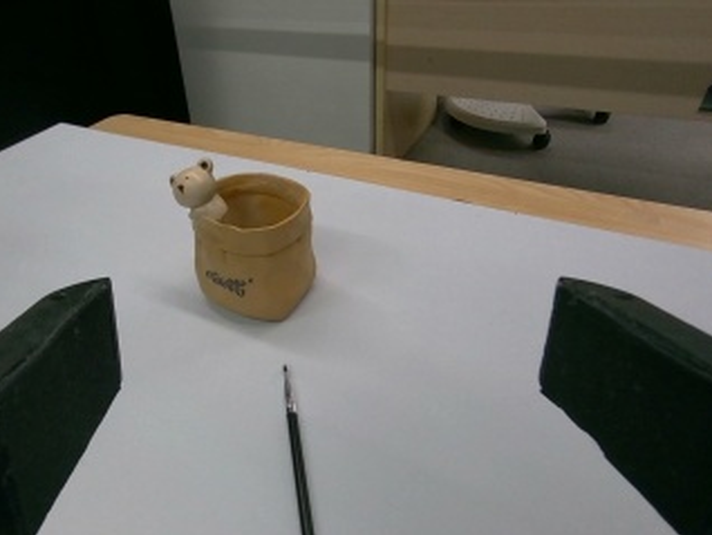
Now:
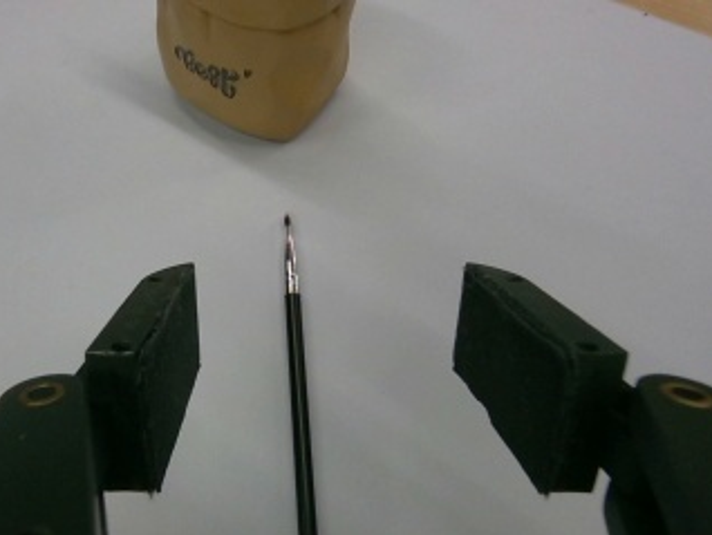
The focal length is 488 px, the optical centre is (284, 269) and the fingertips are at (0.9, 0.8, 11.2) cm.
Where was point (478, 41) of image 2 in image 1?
[409, 244]
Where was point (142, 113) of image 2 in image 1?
[184, 313]
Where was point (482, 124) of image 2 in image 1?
[418, 294]
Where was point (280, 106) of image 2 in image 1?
[273, 298]
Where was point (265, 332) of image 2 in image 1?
[274, 442]
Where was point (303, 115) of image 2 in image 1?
[289, 302]
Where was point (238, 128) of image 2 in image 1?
[248, 316]
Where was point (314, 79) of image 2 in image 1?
[293, 279]
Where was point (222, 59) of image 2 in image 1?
[235, 274]
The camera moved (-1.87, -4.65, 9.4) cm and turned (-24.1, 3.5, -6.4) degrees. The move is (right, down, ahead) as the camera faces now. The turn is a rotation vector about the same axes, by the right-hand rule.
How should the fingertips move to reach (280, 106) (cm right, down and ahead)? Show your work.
In image 1: (273, 298)
Lens distortion: small
Without the rotation = (273, 298) rotated by (24.1, -3.5, 6.4) degrees = (250, 81)
Disparity in x = 250 - 280 = -30 px
Pixels from centre = 250 - 284 = -34 px
Depth = (focal length × move right - pixels from centre × move ahead) / disparity = (488 × (-1.87) - (-34) × 9.4) / (-30) = (-912.56 - (-319.6)) / (-30) = -592.96 / (-30) = 19.8 cm
Right of the camera = (x - centre x) × depth / focal length = (280 - 284) × 19.8 / 488 = -0.2 cm
Down from the camera = (y - centre y) × depth / focal length = (106 - 269) × 19.8 / 488 = -6.6 cm
Offset = (right, down, depth) - fingertips = (-0.2, -6.6, 19.8) - (0.9, 0.8, 11.2) = (-1.1, -7.4, 8.6) cm
Is that point where the fingertips would close? no
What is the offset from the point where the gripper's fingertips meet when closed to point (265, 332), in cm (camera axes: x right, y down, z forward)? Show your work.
In image 1: (274, 442)
Lens distortion: small
Without the rotation = (274, 442) rotated by (24.1, -3.5, 6.4) degrees = (238, 227)
Disparity in y = 227 - 332 = -105 px
Pixels from centre = 227 - 269 = -42 px
Depth = (focal length × move down - pixels from centre × move ahead) / disparity = (488 × (-4.65) - (-42) × 9.4) / (-105) = (-2269.2 - (-394.8)) / (-105) = -1874.4 / (-105) = 17.9 cm
Right of the camera = (x - centre x) × depth / focal length = (265 - 284) × 17.9 / 488 = -0.7 cm
Down from the camera = (y - centre y) × depth / focal length = (332 - 269) × 17.9 / 488 = 2.3 cm
Offset = (right, down, depth) - fingertips = (-0.7, 2.3, 17.9) - (0.9, 0.8, 11.2) = (-1.6, 1.5, 6.7) cm
Is that point where the fingertips would close? no
